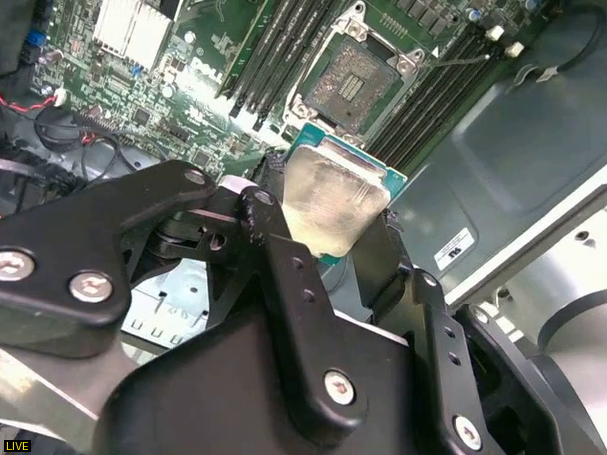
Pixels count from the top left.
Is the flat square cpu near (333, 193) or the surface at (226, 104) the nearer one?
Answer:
the flat square cpu near (333, 193)
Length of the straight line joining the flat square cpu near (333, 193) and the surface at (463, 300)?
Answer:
roughly 4.9 in
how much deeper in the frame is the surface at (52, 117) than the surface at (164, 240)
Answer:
roughly 8.3 in
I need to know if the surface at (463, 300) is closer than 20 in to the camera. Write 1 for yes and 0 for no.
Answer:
1
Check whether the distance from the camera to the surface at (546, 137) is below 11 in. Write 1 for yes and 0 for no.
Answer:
1
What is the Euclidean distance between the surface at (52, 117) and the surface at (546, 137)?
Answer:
roughly 14.3 in
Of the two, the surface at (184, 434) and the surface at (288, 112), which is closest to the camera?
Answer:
the surface at (184, 434)
